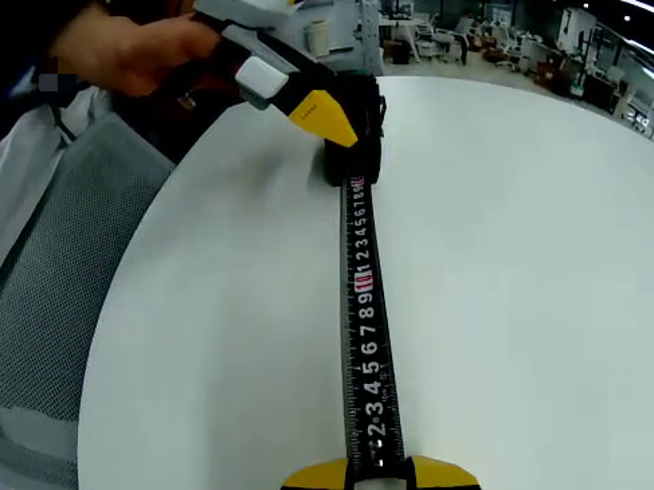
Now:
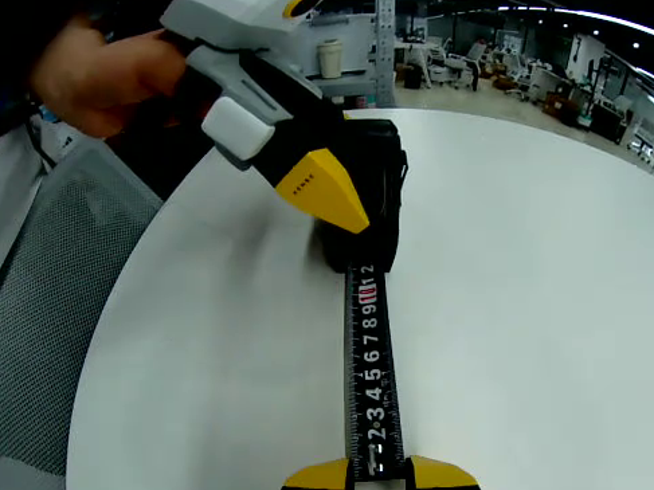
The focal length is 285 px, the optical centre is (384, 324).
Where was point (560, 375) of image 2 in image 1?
[529, 254]
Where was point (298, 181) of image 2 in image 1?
[306, 110]
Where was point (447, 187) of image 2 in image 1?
[427, 130]
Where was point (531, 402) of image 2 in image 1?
[503, 270]
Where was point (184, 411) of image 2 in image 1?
[207, 301]
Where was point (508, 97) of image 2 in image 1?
[498, 69]
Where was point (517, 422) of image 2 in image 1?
[492, 284]
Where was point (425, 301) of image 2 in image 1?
[408, 202]
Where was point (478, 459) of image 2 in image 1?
[461, 310]
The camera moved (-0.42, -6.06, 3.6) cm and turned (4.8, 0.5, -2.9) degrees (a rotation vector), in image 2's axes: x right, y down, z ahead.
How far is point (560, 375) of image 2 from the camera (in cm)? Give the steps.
In image 1: (529, 254)
Lens distortion: too large to triangulate
Depth by eye ≈ 15.0 cm
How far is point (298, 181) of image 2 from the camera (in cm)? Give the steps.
In image 1: (306, 110)
Lens distortion: too large to triangulate
Depth by eye ≈ 11.3 cm
